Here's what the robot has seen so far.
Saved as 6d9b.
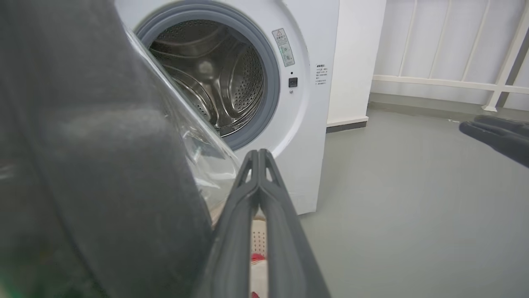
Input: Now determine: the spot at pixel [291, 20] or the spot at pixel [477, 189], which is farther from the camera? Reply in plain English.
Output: My answer is the spot at pixel [477, 189].
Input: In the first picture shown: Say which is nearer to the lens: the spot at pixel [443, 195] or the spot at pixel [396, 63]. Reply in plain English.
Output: the spot at pixel [443, 195]
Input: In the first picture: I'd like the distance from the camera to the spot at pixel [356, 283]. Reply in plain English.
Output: 52.9 centimetres or so.
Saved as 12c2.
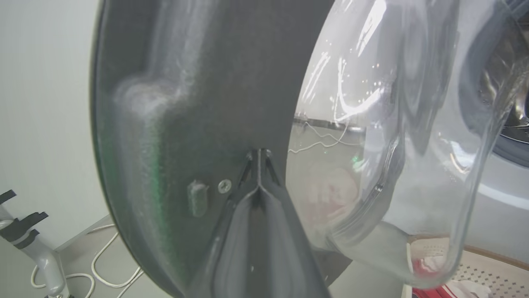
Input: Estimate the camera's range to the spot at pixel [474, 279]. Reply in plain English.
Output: The camera is 40.3 centimetres from the spot at pixel [474, 279].
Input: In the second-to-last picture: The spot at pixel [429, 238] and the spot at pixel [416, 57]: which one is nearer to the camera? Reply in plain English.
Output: That's the spot at pixel [429, 238].
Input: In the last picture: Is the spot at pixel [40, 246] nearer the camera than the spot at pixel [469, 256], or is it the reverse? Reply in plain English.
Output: The spot at pixel [469, 256], it seems.
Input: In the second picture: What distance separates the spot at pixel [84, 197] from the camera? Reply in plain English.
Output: Roughly 72.6 centimetres.
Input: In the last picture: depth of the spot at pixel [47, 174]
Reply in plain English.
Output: The camera is 61.0 centimetres from the spot at pixel [47, 174].
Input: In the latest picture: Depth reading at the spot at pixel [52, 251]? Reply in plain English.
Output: Looks like 60.6 centimetres.
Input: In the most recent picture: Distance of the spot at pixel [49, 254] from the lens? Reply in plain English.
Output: That's 58.8 centimetres.
